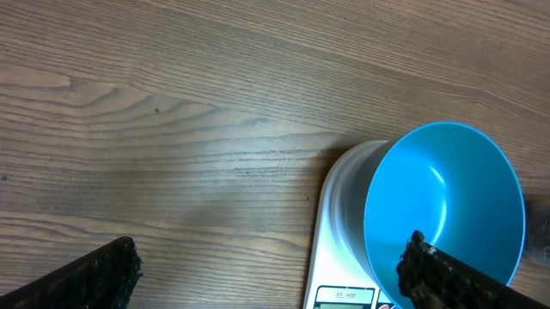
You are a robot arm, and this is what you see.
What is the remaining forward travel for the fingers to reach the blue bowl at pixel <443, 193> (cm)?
Close to 17.8 centimetres.
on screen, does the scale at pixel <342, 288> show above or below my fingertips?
In the picture, the scale at pixel <342, 288> is below the fingertips.
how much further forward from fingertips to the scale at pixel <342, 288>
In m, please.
0.126 metres forward.
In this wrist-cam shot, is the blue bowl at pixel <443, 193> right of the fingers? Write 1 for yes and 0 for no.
1
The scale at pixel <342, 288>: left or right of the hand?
Right for the scale at pixel <342, 288>.
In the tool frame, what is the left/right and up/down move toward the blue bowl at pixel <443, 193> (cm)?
The gripper should go 18.0 centimetres right and 9.6 centimetres down.
